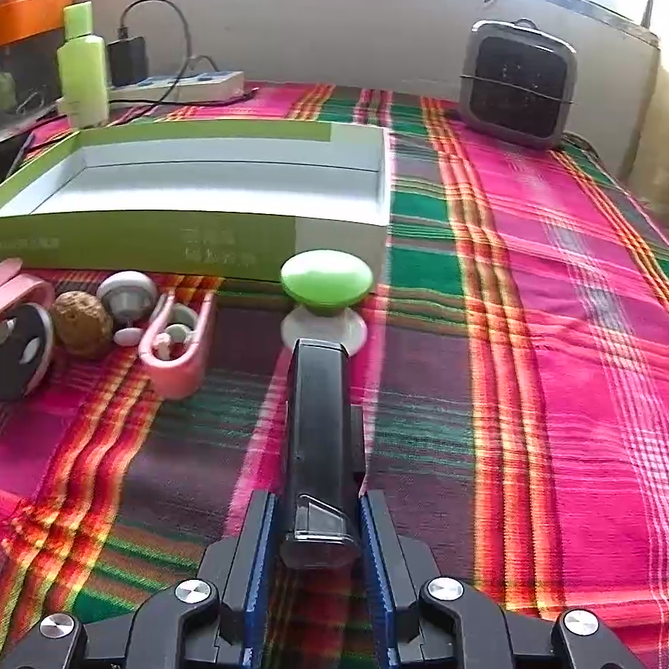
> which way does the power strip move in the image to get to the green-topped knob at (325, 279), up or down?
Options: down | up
down
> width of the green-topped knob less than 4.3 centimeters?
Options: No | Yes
Yes
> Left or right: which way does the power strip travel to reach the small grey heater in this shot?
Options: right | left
right
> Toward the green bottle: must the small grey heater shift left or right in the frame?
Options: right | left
left
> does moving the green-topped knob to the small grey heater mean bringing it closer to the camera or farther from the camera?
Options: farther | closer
farther
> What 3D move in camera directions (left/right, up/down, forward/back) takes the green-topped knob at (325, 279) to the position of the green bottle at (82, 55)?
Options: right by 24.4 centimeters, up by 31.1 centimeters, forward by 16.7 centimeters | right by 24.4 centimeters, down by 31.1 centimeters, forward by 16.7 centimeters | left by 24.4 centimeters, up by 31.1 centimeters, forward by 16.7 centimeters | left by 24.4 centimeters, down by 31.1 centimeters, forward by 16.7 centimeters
left by 24.4 centimeters, up by 31.1 centimeters, forward by 16.7 centimeters
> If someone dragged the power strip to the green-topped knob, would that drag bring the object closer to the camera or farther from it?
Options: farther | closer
closer
